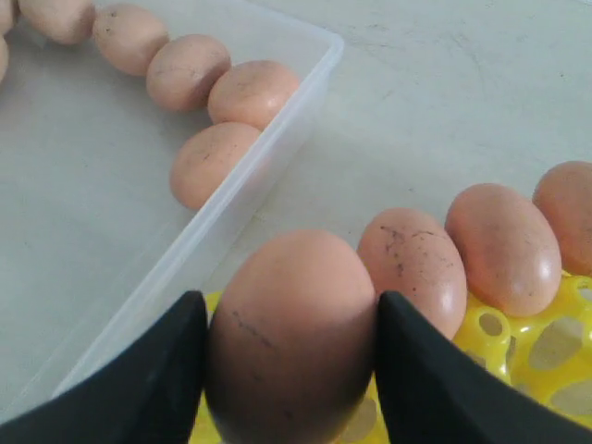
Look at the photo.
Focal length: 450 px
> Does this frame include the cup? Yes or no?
No.
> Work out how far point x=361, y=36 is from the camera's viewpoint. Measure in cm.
Approximately 35.9 cm.
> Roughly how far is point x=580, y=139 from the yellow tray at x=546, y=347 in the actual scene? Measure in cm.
Approximately 16.9 cm.
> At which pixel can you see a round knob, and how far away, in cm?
I can't answer that: there isn't a round knob in the photo.
